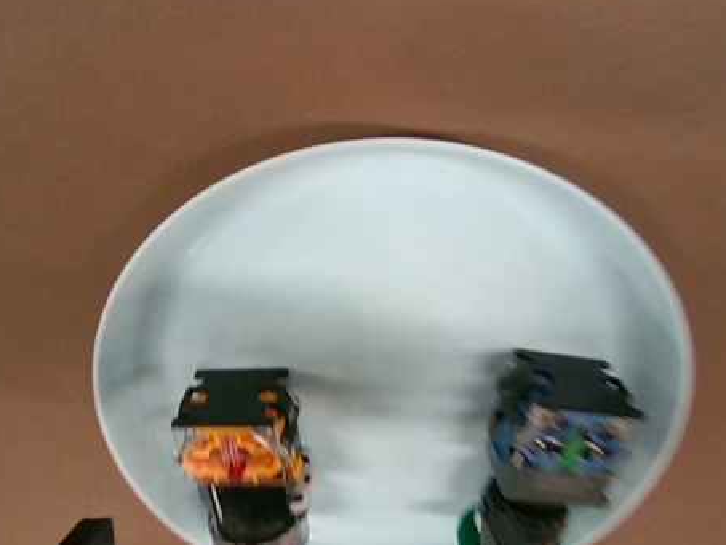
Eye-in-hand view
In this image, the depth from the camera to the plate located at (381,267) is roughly 7.4 inches.
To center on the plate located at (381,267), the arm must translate right.
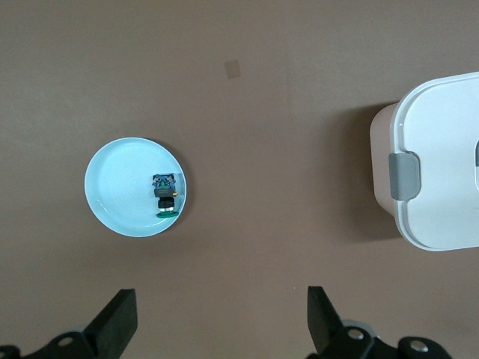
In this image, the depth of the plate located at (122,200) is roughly 21.4 inches.
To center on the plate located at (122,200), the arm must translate left.
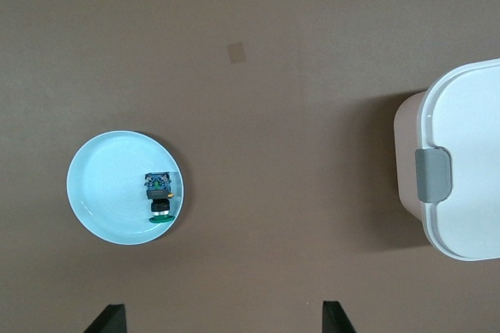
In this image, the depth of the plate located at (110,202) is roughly 21.4 inches.
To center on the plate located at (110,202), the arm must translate left.
